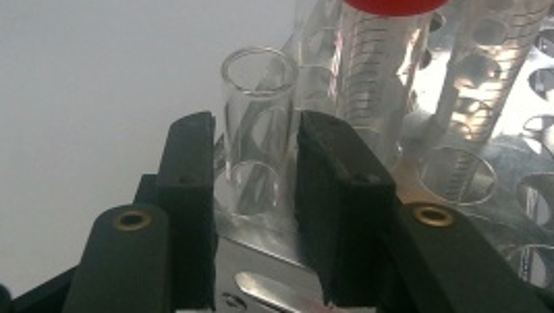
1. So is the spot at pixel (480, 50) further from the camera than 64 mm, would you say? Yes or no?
yes
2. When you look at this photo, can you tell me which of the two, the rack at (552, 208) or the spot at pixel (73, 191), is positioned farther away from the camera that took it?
the spot at pixel (73, 191)
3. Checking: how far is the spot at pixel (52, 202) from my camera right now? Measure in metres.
around 0.202 m
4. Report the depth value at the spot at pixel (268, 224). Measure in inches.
around 3.9 in
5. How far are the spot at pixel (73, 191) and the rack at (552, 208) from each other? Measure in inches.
around 7.3 in
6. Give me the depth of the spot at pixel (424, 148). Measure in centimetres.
around 12.5 cm
